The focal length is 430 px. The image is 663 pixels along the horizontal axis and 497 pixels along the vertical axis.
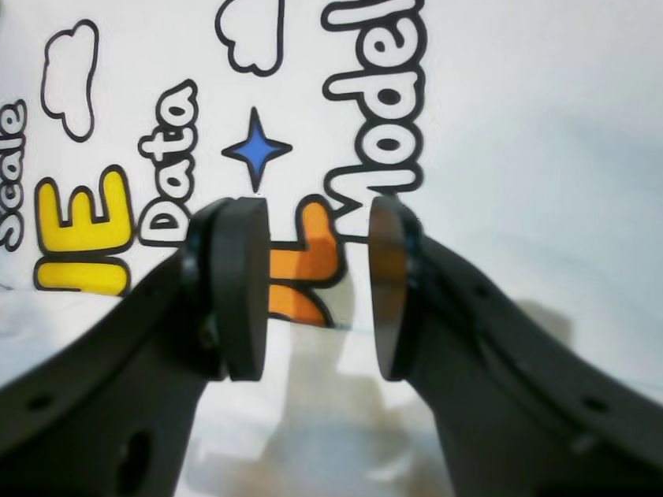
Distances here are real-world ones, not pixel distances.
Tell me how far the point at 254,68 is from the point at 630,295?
146 millimetres

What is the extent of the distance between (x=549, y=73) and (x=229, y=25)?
0.387 ft

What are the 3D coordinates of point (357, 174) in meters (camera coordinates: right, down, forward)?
(0.009, -0.025, 0.148)

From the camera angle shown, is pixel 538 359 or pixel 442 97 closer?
pixel 538 359

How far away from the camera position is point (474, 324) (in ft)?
0.228

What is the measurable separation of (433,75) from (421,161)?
28 mm

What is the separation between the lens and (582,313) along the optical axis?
12.2cm

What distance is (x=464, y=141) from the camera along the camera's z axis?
13.5 cm

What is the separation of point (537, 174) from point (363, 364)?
0.269ft

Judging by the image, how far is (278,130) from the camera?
0.525 feet

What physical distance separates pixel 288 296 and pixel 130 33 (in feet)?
0.444

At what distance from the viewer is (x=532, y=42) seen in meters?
0.127

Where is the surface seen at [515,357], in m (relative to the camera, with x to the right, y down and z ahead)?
(0.027, 0.016, 0.062)

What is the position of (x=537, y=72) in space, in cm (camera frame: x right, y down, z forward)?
(6.1, -5.2, 12.7)

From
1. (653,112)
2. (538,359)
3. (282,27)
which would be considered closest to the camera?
(538,359)

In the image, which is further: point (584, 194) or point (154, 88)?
point (154, 88)

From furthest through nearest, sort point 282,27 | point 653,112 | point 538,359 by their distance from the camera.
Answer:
1. point 282,27
2. point 653,112
3. point 538,359

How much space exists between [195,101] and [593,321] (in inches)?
6.34

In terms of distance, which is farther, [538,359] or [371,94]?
[371,94]

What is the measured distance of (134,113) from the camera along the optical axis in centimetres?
18.8

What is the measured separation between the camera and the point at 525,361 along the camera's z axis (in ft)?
0.200

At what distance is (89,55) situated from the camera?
198 mm

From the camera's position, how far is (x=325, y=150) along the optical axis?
0.152 m
